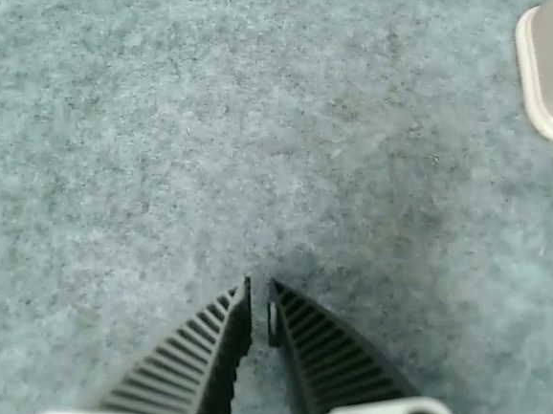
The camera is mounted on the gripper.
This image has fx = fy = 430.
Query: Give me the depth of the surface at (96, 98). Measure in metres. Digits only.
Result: 0.175
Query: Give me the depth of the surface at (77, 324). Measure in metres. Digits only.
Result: 0.157
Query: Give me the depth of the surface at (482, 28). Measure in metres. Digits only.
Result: 0.178
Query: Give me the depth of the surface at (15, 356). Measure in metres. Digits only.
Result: 0.156
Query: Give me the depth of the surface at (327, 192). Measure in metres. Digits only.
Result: 0.168
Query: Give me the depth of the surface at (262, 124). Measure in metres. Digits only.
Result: 0.173
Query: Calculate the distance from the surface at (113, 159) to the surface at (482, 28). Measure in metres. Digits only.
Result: 0.157
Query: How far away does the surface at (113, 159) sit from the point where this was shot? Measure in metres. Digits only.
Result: 0.170
